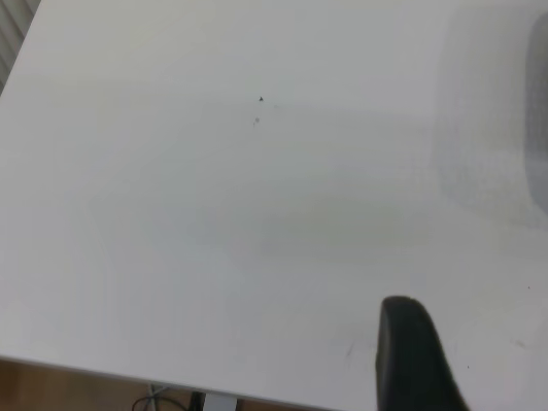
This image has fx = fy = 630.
(1) Would you say the surface at (483, 358) sits under 20 cm away from the camera?
(1) Yes (2) No
Solution: 2
(2) what is distance of the surface at (286, 10) to the camera
(1) 28.1 cm (2) 55.3 cm
Solution: 2
(3) Now find how far the surface at (339, 90) is from the surface at (347, 302).
(1) 33.3 cm (2) 9.7 cm (3) 18.0 cm
Solution: 3
